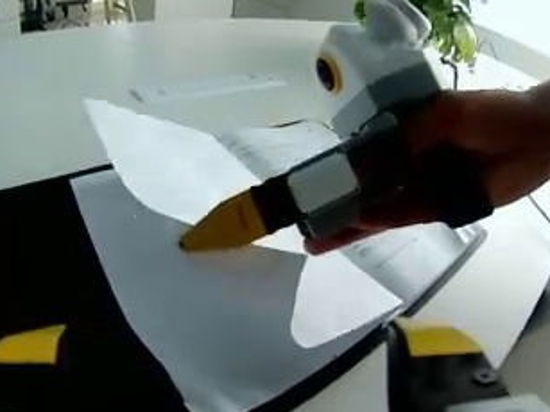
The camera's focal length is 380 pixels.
What's the distance from my viewpoint to pixel (72, 149)? Report lengths in m. No need to be exact.

0.41

Is pixel (375, 25) out past 0.4 metres from the camera?

no

Looking at this photo, what's the depth of pixel (472, 389)? Report lengths in m. No need to be exact.

0.07

Pixel (280, 65) or pixel (31, 9), farther from camera?

pixel (31, 9)

